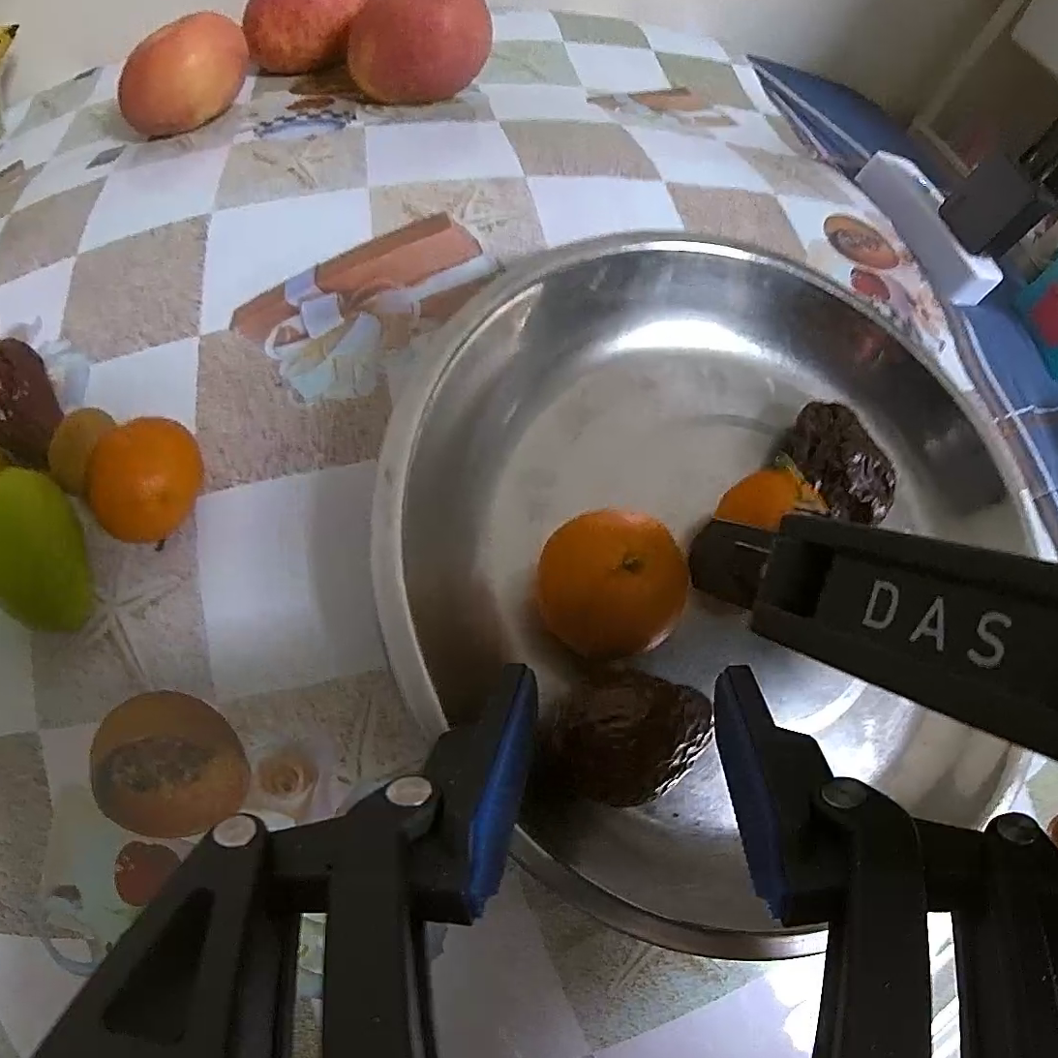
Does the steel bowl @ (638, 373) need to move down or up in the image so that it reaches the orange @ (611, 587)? down
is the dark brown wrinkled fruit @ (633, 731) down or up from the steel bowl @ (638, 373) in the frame down
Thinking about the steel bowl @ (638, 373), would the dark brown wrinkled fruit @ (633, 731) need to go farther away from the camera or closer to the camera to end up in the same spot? farther
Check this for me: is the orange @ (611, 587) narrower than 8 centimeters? Yes.
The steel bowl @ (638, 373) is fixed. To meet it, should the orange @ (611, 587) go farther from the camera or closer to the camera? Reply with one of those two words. farther
